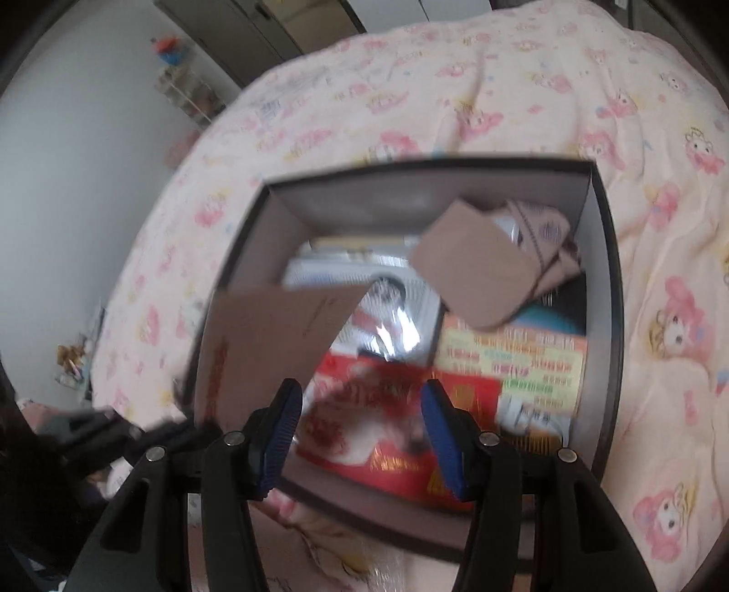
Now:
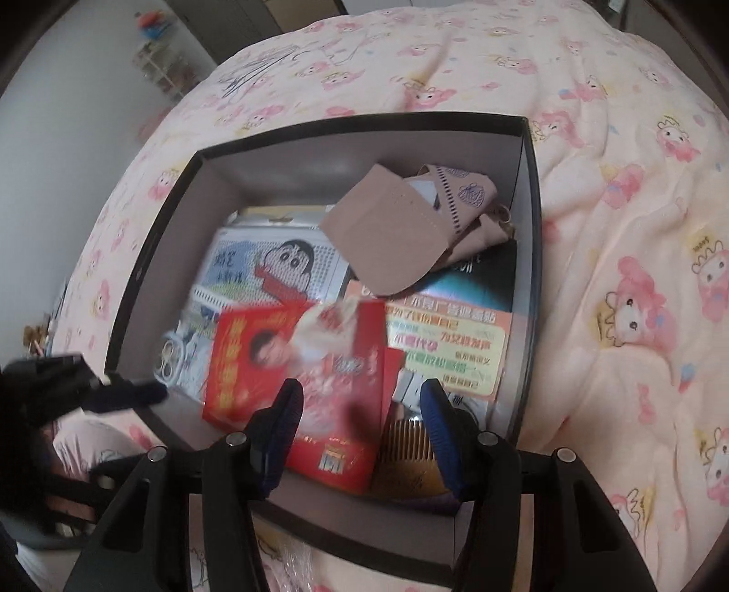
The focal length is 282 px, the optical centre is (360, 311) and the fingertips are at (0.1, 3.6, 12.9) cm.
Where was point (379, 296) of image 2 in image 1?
[475, 328]
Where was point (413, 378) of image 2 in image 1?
[511, 402]
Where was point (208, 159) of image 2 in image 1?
[276, 191]
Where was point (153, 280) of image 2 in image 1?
[233, 314]
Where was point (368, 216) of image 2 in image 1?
[457, 253]
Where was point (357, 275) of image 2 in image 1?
[450, 308]
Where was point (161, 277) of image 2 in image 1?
[239, 310]
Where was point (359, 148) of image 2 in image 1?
[438, 185]
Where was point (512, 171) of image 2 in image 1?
[578, 206]
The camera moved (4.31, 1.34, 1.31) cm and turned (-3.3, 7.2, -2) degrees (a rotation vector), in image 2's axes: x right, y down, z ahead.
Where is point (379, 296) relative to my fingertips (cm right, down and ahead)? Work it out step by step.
In image 1: (475, 328)
Lens distortion: too large to triangulate
Estimated depth ≈ 17.8 cm
Right of the camera = (x - centre x) · depth / focal length = (379 - 360) · 17.8 / 282 = 1.2 cm
Down from the camera = (y - centre y) · depth / focal length = (296 - 311) · 17.8 / 282 = -0.9 cm
Offset = (right, down, depth) - fingertips = (1.2, -0.9, 17.8) - (0.1, 3.6, 12.9) = (1.1, -4.5, 4.9) cm
Between the fingers? no
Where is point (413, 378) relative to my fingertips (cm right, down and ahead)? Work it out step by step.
In image 1: (511, 402)
Lens distortion: too large to triangulate
Estimated depth ≈ 15.3 cm
Right of the camera ≈ 3.0 cm
Down from the camera ≈ 3.8 cm
Offset = (right, down, depth) - fingertips = (3.0, 3.8, 15.3) - (0.1, 3.6, 12.9) = (2.9, 0.2, 2.4) cm
Between the fingers? no
